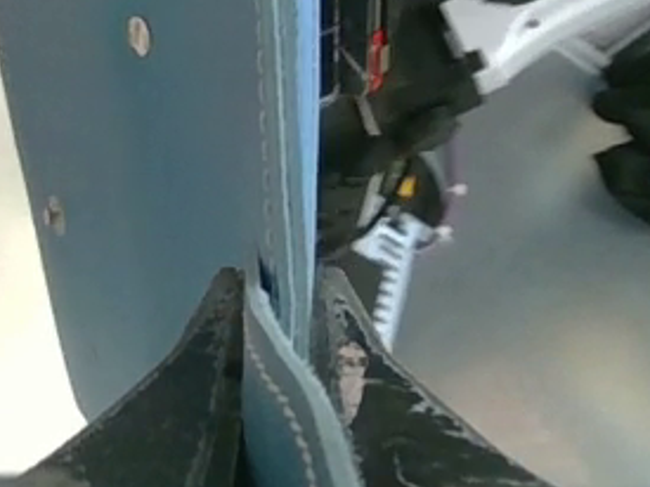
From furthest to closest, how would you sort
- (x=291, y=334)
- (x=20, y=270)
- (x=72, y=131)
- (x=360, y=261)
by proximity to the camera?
(x=360, y=261)
(x=20, y=270)
(x=72, y=131)
(x=291, y=334)

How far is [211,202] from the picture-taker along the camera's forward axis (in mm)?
157

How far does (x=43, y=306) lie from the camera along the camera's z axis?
21.88 inches

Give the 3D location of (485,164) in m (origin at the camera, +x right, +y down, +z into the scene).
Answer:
(0.125, -0.063, 0.803)

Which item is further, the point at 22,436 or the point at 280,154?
the point at 22,436

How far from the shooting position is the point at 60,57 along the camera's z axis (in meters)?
0.19

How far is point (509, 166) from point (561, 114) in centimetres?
10.1

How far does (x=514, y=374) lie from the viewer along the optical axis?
73.0 centimetres

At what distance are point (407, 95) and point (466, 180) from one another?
0.648 ft

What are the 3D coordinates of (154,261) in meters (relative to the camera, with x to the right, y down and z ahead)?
(-0.030, 0.003, 0.181)

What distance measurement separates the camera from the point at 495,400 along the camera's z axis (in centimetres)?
71.1

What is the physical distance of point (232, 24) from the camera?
14.0 cm

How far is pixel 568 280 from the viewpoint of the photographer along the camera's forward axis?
2.640ft

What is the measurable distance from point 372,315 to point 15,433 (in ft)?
0.82

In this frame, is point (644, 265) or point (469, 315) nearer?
point (469, 315)

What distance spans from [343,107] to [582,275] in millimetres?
282

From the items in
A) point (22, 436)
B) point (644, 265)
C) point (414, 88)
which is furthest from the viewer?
point (644, 265)

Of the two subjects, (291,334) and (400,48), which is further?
(400,48)

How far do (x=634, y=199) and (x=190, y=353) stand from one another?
0.80m

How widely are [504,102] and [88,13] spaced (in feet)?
2.30

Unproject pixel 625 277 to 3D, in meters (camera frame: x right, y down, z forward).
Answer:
(0.244, 0.027, 0.845)

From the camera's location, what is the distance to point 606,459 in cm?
75.0

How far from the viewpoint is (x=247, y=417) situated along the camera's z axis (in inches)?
3.73
